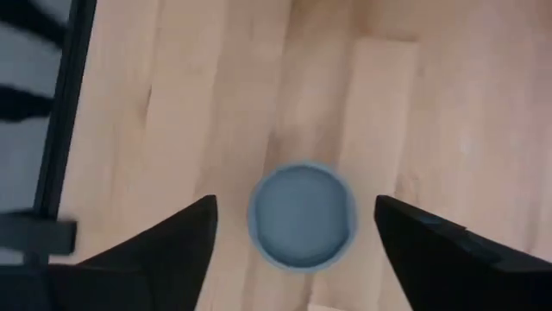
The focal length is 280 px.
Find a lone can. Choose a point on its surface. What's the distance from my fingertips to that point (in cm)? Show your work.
Where the fingertips would meet: at (301, 205), depth: about 10.9 cm
Lone can: at (301, 214), depth: about 15.8 cm
Forward = object depth - fingertip depth = 15.8 - 10.9 = 4.9 cm
Right of the fingertips: about 0.5 cm
Down from the fingertips: about 1.4 cm
Distance = sqrt(forward^2 + right^2 + down^2) = sqrt(4.9^2 + 0.5^2 + 1.4^2) = 5.1 cm
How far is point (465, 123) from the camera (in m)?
0.19
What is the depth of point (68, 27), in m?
0.20
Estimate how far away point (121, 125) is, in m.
0.20
